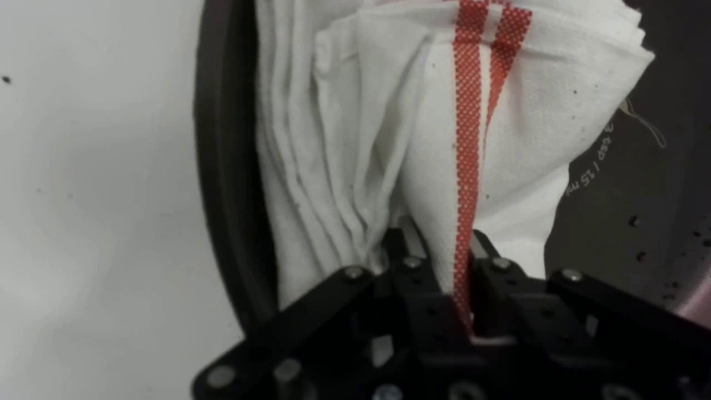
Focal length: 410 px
Please identify which of the surface at column 179, row 274 and the surface at column 514, row 299 is nearest the camera.
the surface at column 514, row 299

Let me know the depth of the surface at column 335, row 178.
0.146 meters

Report the depth value at the surface at column 586, row 280.
0.120 meters

From the viewpoint of this shot, is the surface at column 124, row 294 under 0.1 meters away?
no

How far into the scene is the surface at column 468, row 290, counting from the camera?
0.140 meters

How far is the surface at column 152, row 34 from where the picture was taken?
0.155 meters

what is distance between the surface at column 586, row 280 and the surface at column 179, row 274
0.149 meters

